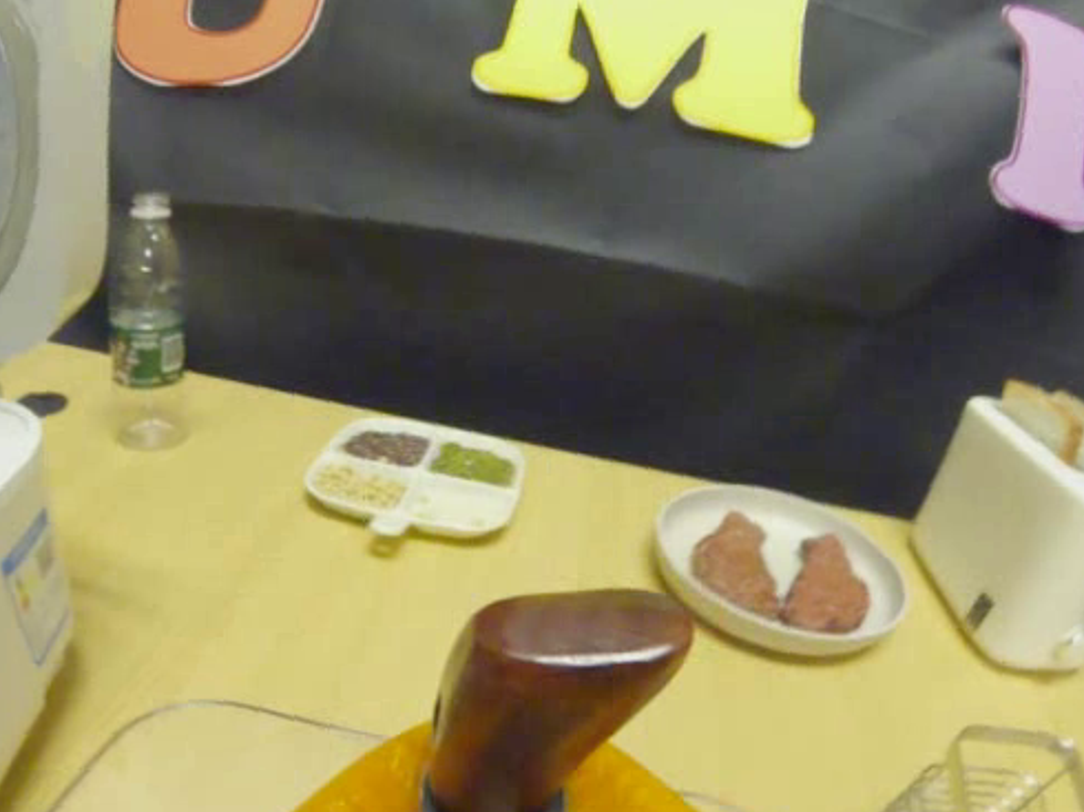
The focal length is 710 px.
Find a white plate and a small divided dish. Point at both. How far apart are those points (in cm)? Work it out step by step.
White plate: pixel (790, 518), depth ≈ 55.8 cm
Small divided dish: pixel (408, 474), depth ≈ 55.7 cm
Offset in the image plane ≈ 32.3 cm
Depth offset = 55.8 − 55.7 = 0.1 cm
Straight-line distance = √(offset in the image plane² + depth offset²) = √(32.3² + 0.1²) = 32.3 cm
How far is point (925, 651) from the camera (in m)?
0.414
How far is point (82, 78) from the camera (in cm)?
19.4
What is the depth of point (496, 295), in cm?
72.0
